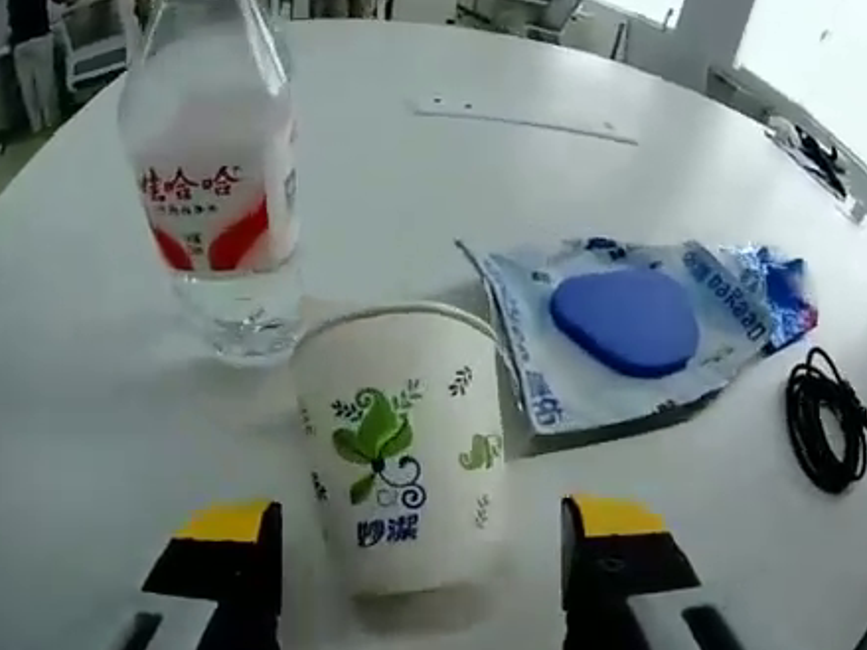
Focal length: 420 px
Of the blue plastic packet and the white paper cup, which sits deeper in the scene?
The blue plastic packet

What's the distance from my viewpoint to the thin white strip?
About 42.2 centimetres

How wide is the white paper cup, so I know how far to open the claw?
About 5.8 centimetres

